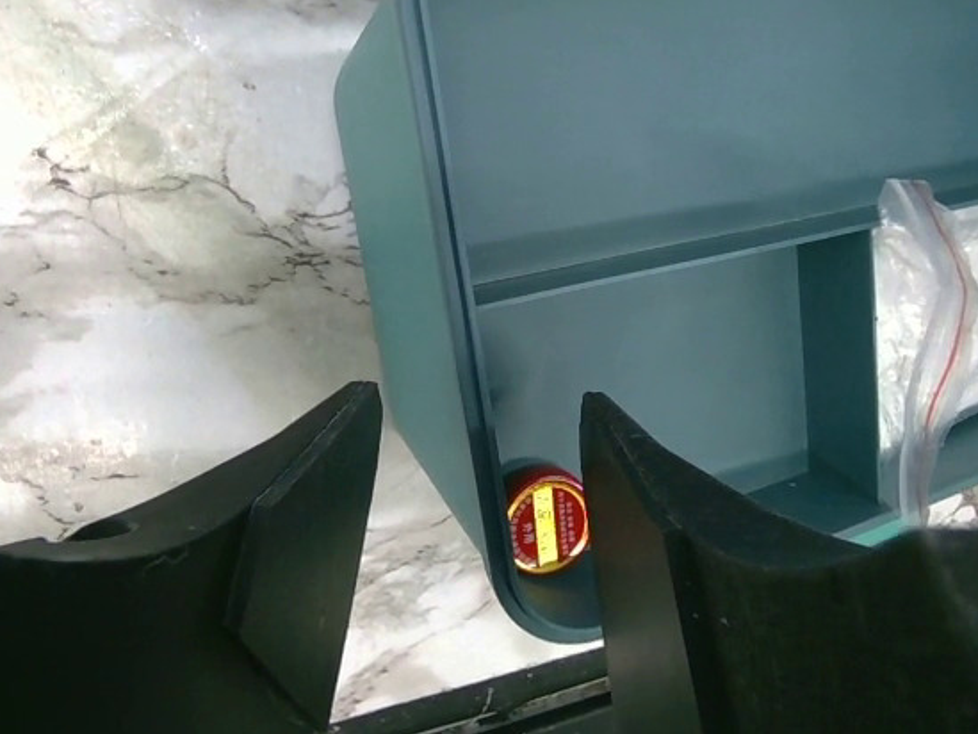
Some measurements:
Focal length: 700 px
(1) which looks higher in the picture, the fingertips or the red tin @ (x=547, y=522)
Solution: The fingertips.
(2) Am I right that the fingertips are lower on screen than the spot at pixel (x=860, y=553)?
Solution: No.
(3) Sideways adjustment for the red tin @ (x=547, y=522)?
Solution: Right 1.7 cm.
